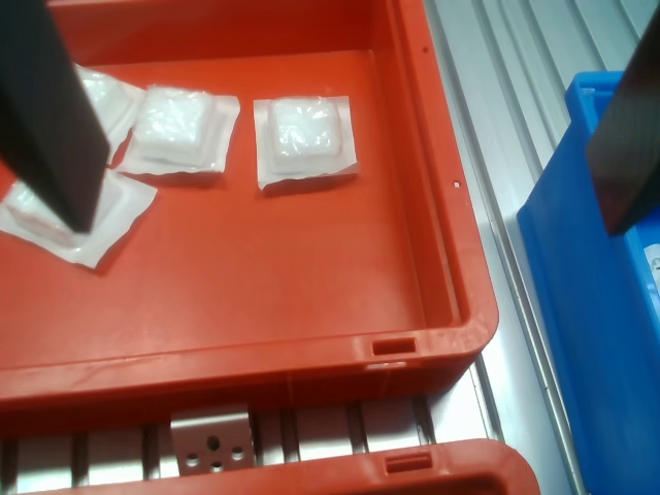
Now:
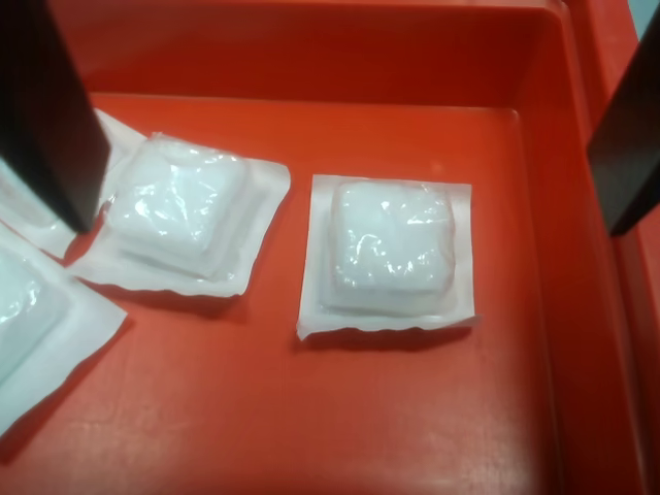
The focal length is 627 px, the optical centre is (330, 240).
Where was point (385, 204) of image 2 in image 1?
[298, 109]
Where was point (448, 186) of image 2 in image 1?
[334, 98]
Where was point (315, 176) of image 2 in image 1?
[254, 101]
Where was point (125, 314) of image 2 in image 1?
[156, 190]
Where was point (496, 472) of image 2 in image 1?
[376, 242]
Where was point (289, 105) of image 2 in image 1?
[230, 60]
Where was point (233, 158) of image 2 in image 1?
[204, 93]
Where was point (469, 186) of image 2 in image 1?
[347, 96]
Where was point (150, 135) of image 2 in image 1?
[146, 88]
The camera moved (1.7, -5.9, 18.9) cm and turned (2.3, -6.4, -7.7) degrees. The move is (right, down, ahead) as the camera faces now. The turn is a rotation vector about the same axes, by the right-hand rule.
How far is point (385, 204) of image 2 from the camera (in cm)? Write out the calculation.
Match in image 1: (298, 109)
Lens distortion: small
Without the rotation = (298, 109) rotated by (-2.3, 6.4, 7.7) degrees = (384, 136)
Parallax in y = 136 - 204 = -68 px
Pixels from centre = 136 - 240 = -104 px
Depth = (focal length * move down - pixels from centre * move ahead) / parallax = (627 * (-5.9) - (-104) * 18.9) / (-68) = (-3699.3 - (-1965.6)) / (-68) = -1733.7 / (-68) = 25.5 cm
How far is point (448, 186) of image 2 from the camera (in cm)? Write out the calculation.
Match in image 1: (334, 98)
Lens distortion: small
Without the rotation = (334, 98) rotated by (-2.3, 6.4, 7.7) degrees = (421, 130)
Parallax in y = 130 - 186 = -56 px
Pixels from centre = 130 - 240 = -110 px
Depth = (focal length * move down - pixels from centre * move ahead) / parallax = (627 * (-5.9) - (-110) * 18.9) / (-56) = (-3699.3 - (-2079)) / (-56) = -1620.3 / (-56) = 28.9 cm
